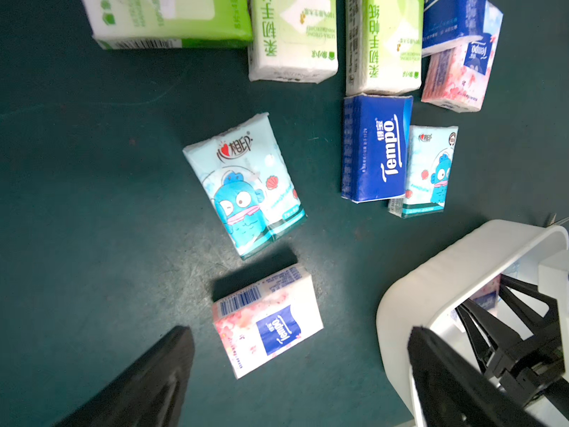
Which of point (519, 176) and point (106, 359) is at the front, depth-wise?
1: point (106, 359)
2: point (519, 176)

1

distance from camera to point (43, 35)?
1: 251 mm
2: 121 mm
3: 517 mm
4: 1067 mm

2

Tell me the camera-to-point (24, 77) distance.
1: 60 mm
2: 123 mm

2

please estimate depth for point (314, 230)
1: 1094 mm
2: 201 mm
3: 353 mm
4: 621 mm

2

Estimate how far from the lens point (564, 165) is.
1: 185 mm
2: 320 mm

2

